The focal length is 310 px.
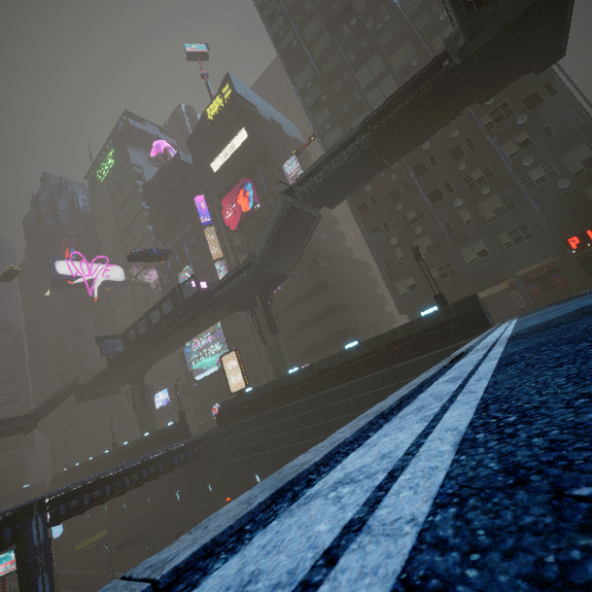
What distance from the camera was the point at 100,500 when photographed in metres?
21.6

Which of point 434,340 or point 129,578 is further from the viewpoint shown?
point 434,340

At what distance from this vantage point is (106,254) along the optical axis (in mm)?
76491

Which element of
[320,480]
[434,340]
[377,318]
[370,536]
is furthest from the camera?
[377,318]

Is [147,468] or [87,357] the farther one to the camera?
[87,357]

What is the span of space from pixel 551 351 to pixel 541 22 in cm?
2300

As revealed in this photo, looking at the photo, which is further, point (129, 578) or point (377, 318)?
point (377, 318)

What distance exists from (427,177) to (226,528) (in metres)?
31.0

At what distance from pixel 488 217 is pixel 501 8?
46.2ft

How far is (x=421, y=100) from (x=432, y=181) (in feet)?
29.9

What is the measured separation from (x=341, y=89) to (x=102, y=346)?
40.7 meters

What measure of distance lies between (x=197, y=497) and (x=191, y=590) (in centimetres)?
3561

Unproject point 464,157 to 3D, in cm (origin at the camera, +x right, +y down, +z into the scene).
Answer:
(1464, -1200, 2722)

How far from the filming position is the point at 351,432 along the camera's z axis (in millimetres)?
2223

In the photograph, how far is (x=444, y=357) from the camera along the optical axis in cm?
1725

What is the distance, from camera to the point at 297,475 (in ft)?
5.38

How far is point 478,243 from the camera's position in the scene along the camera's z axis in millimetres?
25159

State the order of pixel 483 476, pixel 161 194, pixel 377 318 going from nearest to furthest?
pixel 483 476
pixel 377 318
pixel 161 194

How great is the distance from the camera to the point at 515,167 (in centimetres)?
2377

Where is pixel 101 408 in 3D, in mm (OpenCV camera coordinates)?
(-46515, 27016, 74118)

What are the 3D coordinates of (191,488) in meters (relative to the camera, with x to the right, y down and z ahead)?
(-10.40, 19.07, 30.57)

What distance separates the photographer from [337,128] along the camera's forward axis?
3317cm

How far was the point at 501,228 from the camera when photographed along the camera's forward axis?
2545 cm
